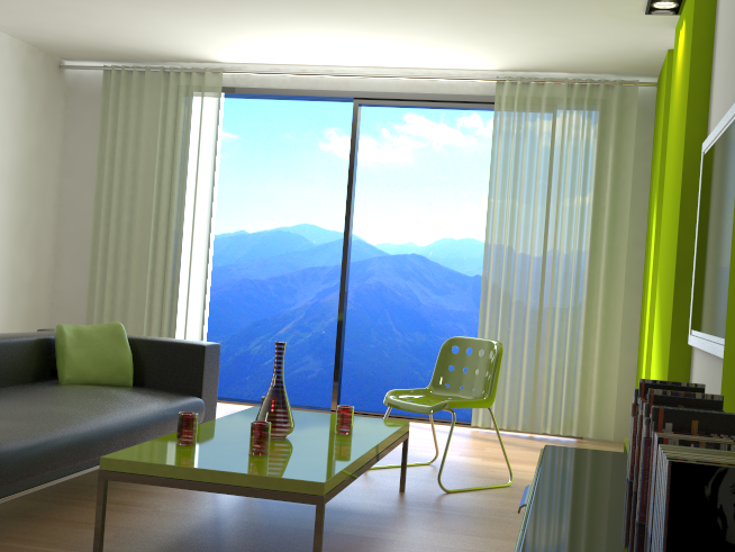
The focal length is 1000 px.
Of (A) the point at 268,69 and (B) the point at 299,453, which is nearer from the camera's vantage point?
(B) the point at 299,453

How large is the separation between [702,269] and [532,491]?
2.32 m

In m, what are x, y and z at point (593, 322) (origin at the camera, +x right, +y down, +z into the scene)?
(1.63, 0.33, 7.15)

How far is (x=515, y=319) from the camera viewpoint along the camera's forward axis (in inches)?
284

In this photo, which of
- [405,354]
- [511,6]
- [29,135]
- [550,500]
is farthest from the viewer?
[405,354]

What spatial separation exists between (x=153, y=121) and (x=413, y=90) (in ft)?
6.77

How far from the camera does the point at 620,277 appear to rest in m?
7.08

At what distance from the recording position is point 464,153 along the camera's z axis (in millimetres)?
13707

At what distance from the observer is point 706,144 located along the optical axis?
4.45 m

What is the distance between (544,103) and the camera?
284 inches

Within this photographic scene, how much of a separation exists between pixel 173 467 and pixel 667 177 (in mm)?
3488

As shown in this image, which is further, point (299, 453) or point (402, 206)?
point (402, 206)

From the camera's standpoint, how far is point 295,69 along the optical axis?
7.76 metres

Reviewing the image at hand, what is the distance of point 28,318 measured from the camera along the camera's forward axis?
7844 mm

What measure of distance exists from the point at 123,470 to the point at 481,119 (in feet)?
35.7

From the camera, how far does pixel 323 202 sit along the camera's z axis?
13.9 m

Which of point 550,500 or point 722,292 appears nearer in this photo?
point 550,500

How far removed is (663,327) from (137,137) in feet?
14.9

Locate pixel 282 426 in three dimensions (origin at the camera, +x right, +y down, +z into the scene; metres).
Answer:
(-0.35, 0.62, 4.09)

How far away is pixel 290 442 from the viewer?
406 centimetres

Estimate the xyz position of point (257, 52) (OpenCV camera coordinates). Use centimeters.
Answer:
(-80, -163, 727)

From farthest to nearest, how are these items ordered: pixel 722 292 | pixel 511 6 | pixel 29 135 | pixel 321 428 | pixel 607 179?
pixel 29 135
pixel 607 179
pixel 511 6
pixel 321 428
pixel 722 292

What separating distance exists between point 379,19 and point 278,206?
25.6 feet
